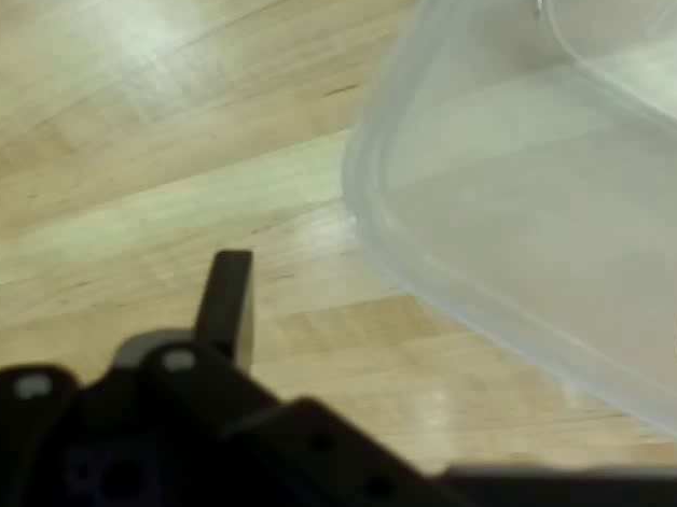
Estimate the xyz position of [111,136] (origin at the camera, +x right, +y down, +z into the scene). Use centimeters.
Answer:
(-8.9, -4.6, 30.7)

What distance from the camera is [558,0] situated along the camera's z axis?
0.231 m

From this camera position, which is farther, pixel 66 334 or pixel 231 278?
pixel 66 334

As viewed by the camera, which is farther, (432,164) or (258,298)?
(258,298)

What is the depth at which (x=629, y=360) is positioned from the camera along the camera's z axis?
0.321m

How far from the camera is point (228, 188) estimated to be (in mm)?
310

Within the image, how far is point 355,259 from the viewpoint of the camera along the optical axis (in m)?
0.320

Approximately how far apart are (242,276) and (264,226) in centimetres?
17.9

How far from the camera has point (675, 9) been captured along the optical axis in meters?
0.225

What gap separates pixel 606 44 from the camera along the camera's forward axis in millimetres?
236

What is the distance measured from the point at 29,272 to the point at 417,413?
0.196 metres

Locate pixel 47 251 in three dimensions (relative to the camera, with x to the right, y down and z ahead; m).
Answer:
(-0.134, -0.001, 0.364)

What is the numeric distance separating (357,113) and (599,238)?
0.098 meters

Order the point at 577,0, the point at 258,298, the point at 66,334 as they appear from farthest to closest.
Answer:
1. the point at 66,334
2. the point at 258,298
3. the point at 577,0

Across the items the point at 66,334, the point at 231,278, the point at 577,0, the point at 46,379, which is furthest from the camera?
the point at 66,334

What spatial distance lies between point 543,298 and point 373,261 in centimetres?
6.8

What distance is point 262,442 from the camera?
3.55 inches

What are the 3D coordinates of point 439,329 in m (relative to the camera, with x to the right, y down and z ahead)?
(0.042, 0.032, 0.337)

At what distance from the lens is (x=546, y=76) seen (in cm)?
24.8

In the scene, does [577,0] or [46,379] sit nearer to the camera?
[46,379]

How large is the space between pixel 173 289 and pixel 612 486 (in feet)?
0.939

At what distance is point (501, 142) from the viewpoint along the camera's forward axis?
0.879 ft

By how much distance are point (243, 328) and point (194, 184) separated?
19.2 centimetres
